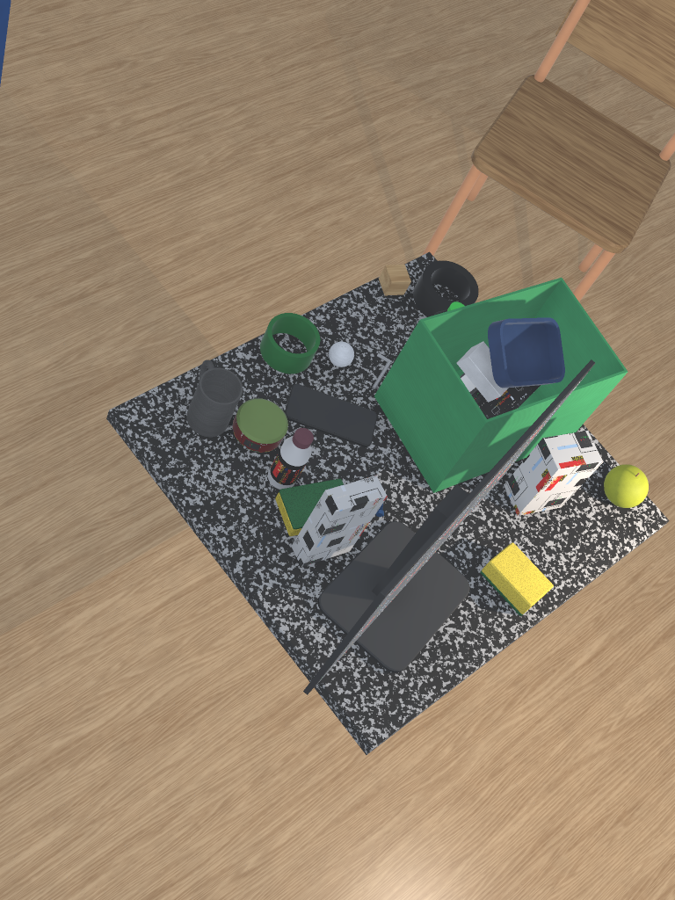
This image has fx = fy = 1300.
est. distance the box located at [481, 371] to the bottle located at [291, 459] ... 35 cm
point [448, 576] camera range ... 204 cm
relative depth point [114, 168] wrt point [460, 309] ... 130 cm
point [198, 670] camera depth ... 271 cm
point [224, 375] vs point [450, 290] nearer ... point [224, 375]
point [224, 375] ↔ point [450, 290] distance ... 55 cm
